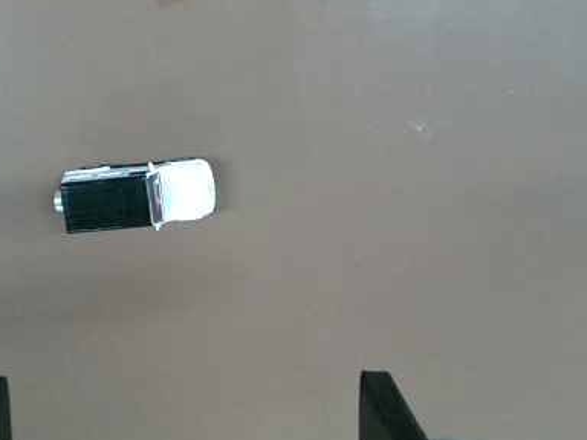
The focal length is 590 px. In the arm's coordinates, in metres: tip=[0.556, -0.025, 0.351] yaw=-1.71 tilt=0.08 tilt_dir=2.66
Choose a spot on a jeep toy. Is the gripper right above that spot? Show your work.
Jeep toy: pixel (136, 199)
Going straight down, the gripper lands at: (224, 167)
Offset right in the picture ≈ -0.071 m
Offset up in the picture ≈ -0.018 m
Picture right, in the arm's axes = (cos(yaw), sin(yaw)) = (cos(-1.71), sin(-1.71)) = (-0.139, -0.990)
Picture up, in the arm's axes = (-sin(yaw), cos(yaw)) = (0.990, -0.139)
Move = offset right × picture right + offset up × picture up = -0.071 × (-0.139, -0.990) + (-0.018) × (0.990, -0.139) = (-0.008, 0.073) m
Goal = tip + move = (0.556, -0.025) + (-0.008, 0.073) = (0.548, 0.048) m
Length of the move = √((-0.008)² + 0.073²) = 0.073 m
Lined up (within 0.02 m)? 0.073 ≥ 0.02, so no
